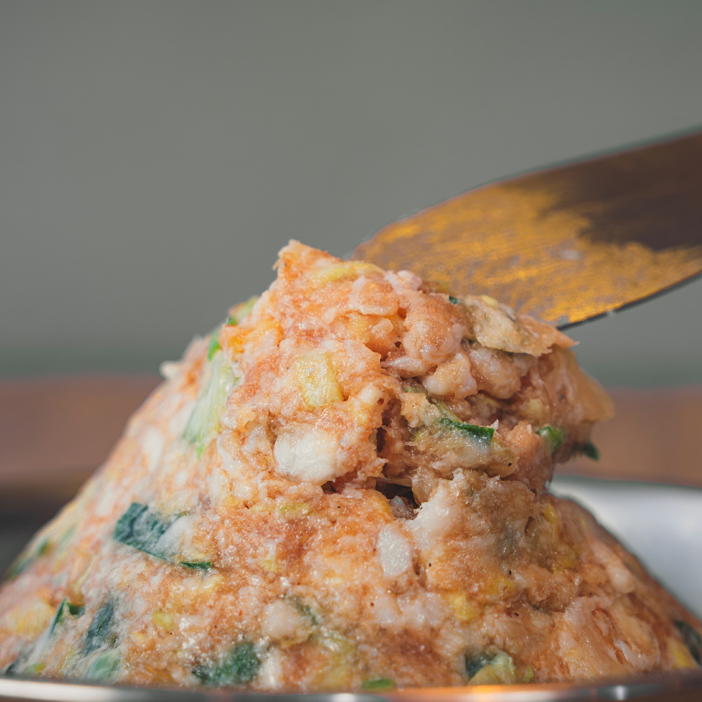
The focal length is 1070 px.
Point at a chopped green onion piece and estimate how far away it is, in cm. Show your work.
Pixel: (211, 402)
Edge pixels: (195, 445), (225, 358)
Size in the image = sqrt((225 - 195)^2 + (445 - 358)^2) = 92 px
True size: about 1.3 cm
Distance = focal length * true size / size in the image = 1070 * 1.3 / 92 = 15.1 cm
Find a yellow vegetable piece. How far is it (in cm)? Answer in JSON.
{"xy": [343, 272], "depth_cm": 14.5}
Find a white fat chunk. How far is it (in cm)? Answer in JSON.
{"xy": [307, 455], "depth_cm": 13.4}
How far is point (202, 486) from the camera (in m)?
0.14
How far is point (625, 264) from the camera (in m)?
0.18
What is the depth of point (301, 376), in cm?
13.6
